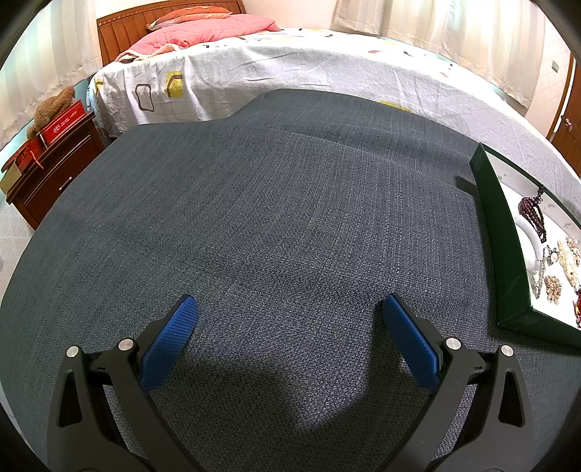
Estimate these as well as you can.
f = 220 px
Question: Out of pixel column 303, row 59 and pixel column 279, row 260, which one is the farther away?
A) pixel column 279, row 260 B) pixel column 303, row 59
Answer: B)

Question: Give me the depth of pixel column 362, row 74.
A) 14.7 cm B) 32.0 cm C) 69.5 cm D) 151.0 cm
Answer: B)

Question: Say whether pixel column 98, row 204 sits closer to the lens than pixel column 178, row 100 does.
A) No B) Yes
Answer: B)

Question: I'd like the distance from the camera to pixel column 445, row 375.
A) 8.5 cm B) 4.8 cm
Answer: B)

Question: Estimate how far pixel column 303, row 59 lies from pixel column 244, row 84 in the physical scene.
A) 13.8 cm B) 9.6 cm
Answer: A)

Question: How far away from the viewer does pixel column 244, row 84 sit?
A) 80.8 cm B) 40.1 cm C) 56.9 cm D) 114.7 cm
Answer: B)

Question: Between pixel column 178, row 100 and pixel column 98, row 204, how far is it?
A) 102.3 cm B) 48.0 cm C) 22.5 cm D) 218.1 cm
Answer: B)

